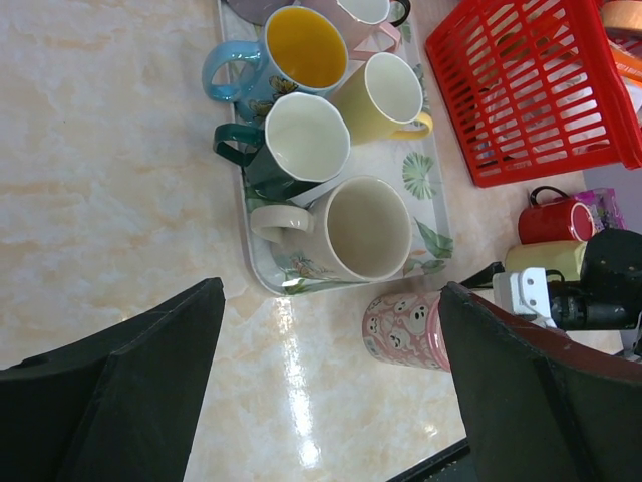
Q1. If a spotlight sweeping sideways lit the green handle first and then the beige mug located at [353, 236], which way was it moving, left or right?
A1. right

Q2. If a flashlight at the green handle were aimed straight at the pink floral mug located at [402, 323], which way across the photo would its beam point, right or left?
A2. right

